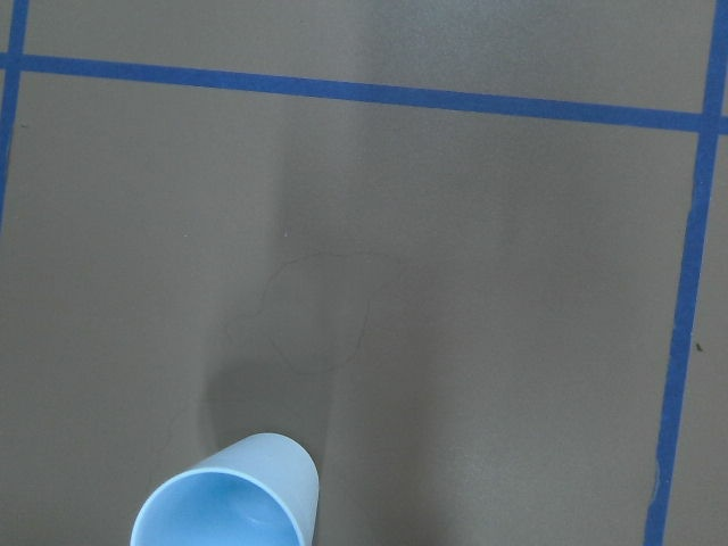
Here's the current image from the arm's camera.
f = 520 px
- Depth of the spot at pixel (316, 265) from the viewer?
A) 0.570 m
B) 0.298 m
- B
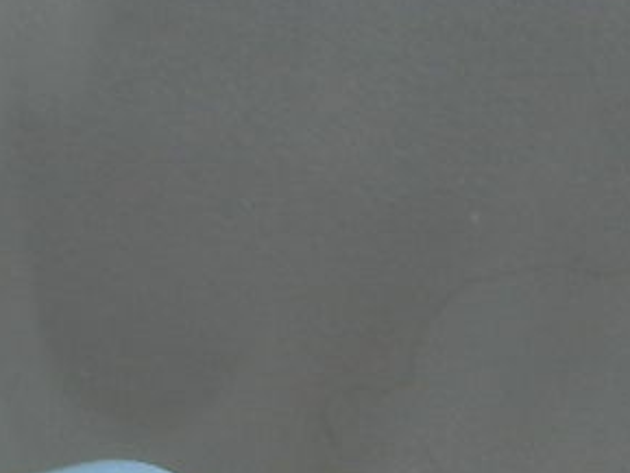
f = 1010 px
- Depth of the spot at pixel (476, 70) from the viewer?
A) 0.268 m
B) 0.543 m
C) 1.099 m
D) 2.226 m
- A
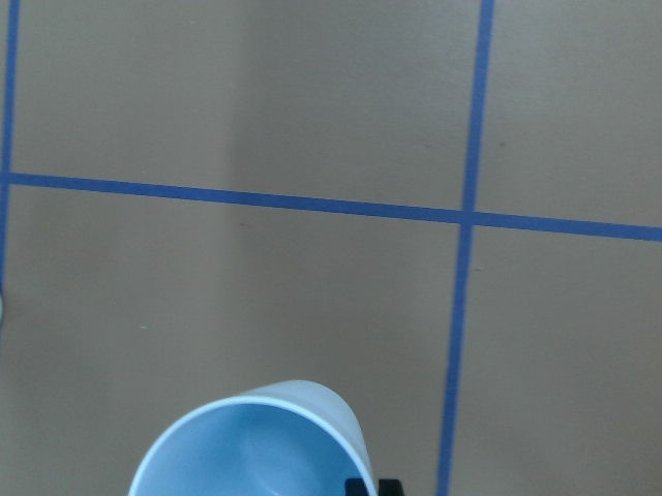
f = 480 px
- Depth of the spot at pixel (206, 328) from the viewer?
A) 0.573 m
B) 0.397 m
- B
